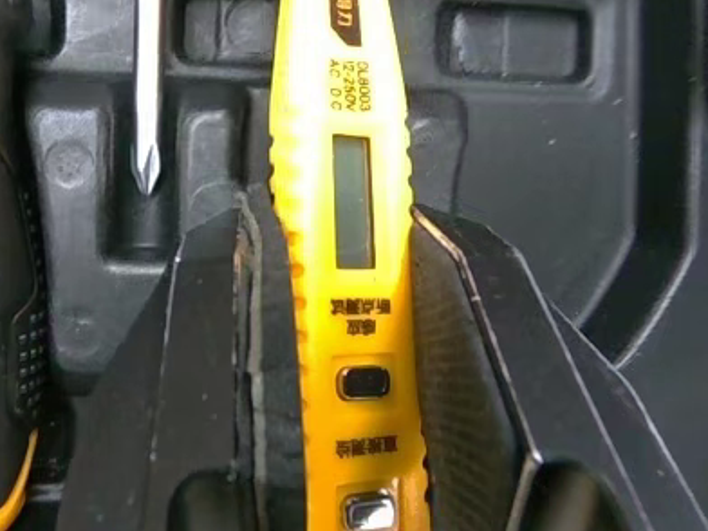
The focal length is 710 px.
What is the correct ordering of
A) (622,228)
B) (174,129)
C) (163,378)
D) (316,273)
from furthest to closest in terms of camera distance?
(622,228) > (174,129) > (316,273) > (163,378)

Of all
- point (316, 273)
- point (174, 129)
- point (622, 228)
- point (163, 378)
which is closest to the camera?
point (163, 378)

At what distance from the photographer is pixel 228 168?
4.40 inches

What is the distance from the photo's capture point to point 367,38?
94 millimetres

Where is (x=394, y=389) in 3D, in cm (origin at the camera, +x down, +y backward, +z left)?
(1.5, -8.9, -0.5)

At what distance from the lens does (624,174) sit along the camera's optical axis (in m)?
0.130

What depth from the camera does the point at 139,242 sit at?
108 millimetres

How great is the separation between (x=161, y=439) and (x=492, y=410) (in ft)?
0.093

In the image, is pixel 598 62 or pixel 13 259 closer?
pixel 13 259

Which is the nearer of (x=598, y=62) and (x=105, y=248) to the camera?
(x=105, y=248)

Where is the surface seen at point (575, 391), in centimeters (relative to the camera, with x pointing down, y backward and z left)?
(1.1, -6.5, -1.9)

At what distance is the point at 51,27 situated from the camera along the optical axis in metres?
0.105

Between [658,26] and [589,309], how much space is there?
5.2cm

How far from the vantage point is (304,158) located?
0.290ft

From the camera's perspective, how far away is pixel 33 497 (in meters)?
0.115

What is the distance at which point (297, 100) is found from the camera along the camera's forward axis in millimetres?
90

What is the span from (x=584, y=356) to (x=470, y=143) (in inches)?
2.47

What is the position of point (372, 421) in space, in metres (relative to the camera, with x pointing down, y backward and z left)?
(0.019, -0.089, -0.002)

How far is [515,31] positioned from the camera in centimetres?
12.3

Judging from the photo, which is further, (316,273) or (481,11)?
(481,11)

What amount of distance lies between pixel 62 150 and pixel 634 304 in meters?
0.101

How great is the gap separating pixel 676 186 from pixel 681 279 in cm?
1.6

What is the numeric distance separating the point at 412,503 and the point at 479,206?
0.053 metres
